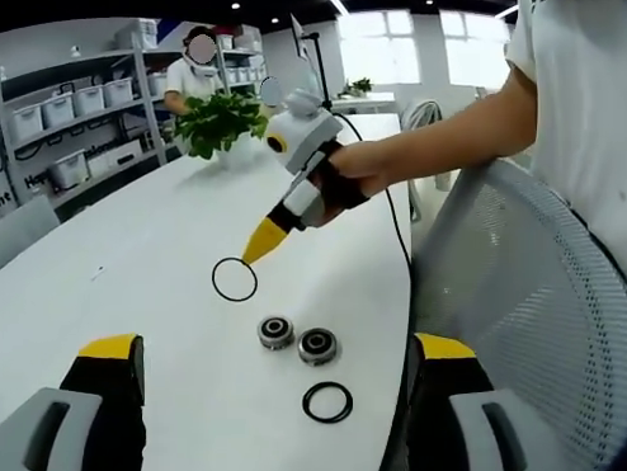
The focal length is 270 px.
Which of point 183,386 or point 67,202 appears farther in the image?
point 67,202

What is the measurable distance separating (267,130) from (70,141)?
2.772m

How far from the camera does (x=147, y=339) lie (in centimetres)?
29.6

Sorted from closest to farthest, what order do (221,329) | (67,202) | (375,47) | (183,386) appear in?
(183,386)
(221,329)
(67,202)
(375,47)

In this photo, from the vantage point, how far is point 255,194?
2.269 ft

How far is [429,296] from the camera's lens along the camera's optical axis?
0.317 metres

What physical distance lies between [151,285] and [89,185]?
6.582 ft

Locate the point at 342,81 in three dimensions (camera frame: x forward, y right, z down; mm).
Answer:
(5053, 679, -3249)

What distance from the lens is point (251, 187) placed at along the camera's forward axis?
749 millimetres

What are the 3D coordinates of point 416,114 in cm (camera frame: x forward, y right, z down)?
(109.2, 49.3, -54.5)

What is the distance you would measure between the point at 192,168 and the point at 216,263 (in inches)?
31.64

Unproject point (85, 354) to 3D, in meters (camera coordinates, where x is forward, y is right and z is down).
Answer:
(0.068, -0.086, 0.049)

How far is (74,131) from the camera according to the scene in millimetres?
1678

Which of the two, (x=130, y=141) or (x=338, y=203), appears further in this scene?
(x=130, y=141)

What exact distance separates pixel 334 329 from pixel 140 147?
274.5 centimetres

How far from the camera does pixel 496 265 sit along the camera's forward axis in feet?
0.718

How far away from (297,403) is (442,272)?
9.08 inches

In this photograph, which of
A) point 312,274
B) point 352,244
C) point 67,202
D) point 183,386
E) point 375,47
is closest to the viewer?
point 183,386

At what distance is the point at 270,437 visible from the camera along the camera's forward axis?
0.636ft

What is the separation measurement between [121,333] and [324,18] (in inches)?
250.48

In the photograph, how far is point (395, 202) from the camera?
564 mm

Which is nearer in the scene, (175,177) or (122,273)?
(122,273)

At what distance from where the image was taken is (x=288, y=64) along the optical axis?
5041 millimetres
